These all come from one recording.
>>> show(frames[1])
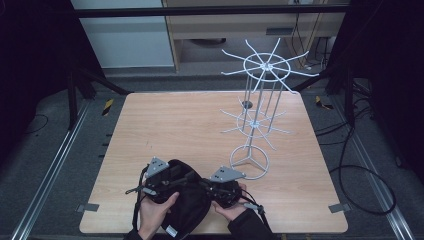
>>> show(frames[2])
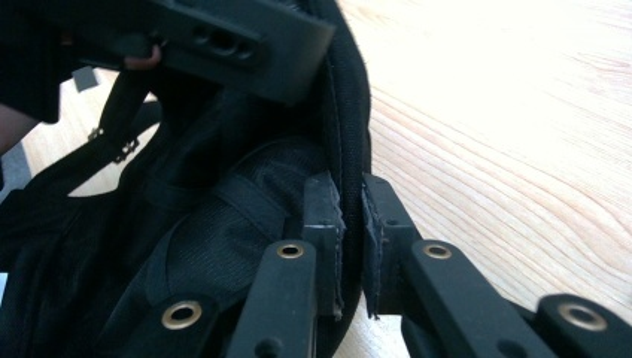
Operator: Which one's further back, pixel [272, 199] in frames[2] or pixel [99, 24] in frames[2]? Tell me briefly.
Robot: Pixel [272, 199] in frames[2], by depth.
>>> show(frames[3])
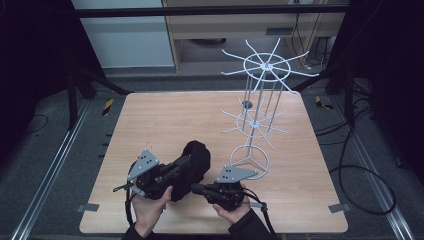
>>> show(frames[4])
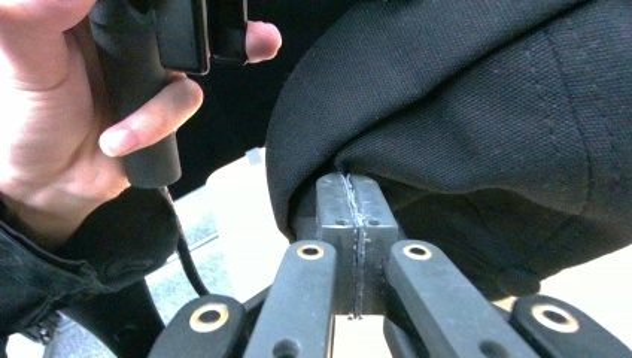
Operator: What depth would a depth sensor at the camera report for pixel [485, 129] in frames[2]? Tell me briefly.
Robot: About 23.2 cm from the camera.
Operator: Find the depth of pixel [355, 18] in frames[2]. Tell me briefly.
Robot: Approximately 36.3 cm.
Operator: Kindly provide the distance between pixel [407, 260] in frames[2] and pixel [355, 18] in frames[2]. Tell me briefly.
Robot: That's roughly 35.5 cm.
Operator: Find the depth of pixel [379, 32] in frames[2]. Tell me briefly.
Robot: I'd say 33.8 cm.
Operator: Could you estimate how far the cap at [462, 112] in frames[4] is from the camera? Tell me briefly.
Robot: Its depth is about 10.9 cm.
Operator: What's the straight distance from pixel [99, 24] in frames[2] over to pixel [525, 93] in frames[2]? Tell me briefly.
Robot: Straight line: 27.9 cm.
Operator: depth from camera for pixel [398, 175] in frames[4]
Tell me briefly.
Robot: 12.0 cm or so.
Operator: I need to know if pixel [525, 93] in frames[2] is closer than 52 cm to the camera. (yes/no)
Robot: Yes
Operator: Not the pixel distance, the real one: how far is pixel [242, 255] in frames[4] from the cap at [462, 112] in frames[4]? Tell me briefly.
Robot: It's about 25.7 cm.
